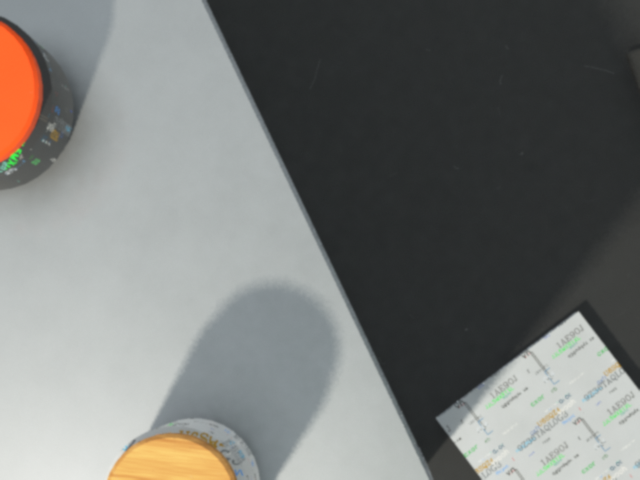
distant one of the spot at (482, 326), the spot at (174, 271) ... the spot at (482, 326)
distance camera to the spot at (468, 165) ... 1.54 m
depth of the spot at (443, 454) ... 1.52 m
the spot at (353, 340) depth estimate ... 1.05 m
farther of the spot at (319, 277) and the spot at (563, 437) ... the spot at (563, 437)
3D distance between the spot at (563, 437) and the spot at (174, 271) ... 0.54 m
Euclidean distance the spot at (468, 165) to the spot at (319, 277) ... 0.51 m
